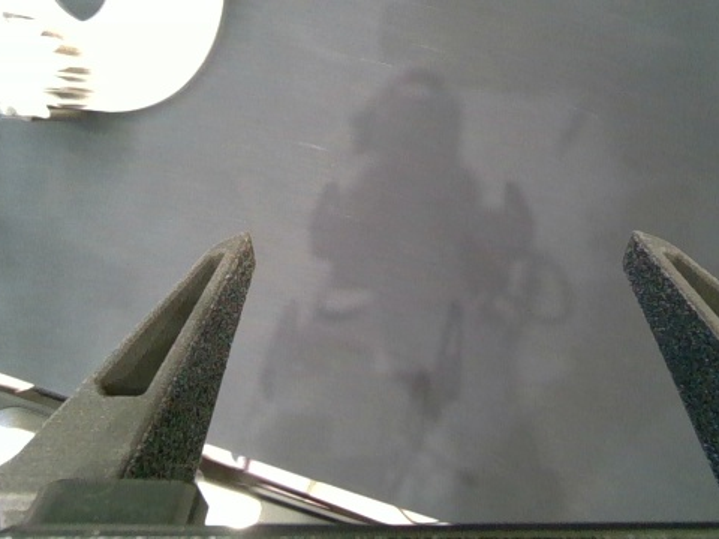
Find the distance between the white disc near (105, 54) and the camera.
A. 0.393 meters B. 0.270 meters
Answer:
B
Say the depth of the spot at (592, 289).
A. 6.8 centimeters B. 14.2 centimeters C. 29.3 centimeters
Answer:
C
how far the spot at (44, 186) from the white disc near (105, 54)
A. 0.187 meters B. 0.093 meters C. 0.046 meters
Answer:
B
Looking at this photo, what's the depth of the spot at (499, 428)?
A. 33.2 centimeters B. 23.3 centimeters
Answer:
A
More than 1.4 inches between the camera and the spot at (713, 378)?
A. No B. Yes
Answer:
B
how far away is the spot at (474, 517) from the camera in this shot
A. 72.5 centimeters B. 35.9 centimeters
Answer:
B
